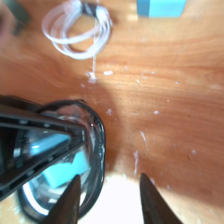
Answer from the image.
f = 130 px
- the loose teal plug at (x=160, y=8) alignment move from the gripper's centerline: right: 0.048 metres, then up: 0.116 metres
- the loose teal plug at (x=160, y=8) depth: 0.124 metres
